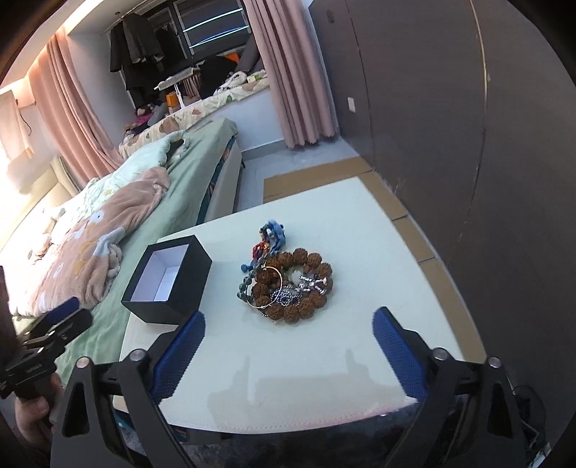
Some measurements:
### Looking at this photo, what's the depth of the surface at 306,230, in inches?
Somewhere near 13.1 in.

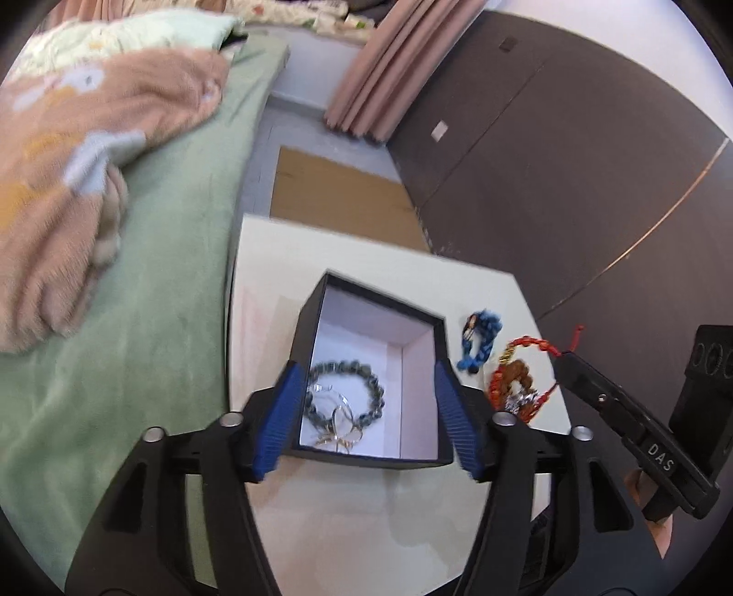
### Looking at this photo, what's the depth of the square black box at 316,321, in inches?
Somewhere near 6.6 in.

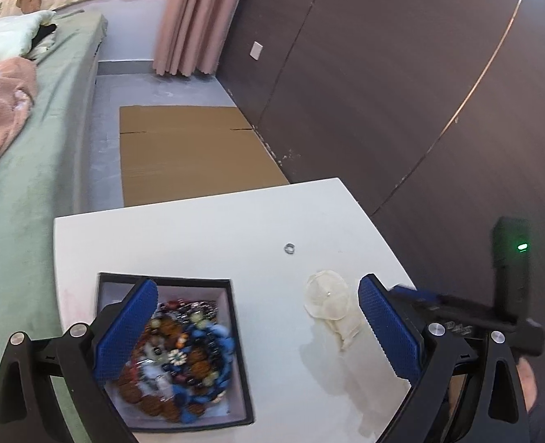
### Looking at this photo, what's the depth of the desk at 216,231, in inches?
Somewhere near 11.3 in.

